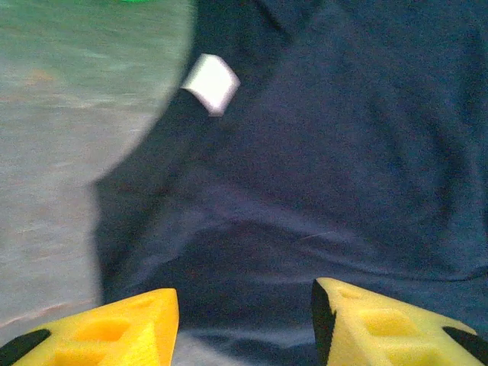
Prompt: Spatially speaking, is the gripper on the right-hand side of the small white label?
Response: yes

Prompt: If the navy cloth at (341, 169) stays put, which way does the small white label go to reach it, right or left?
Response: right

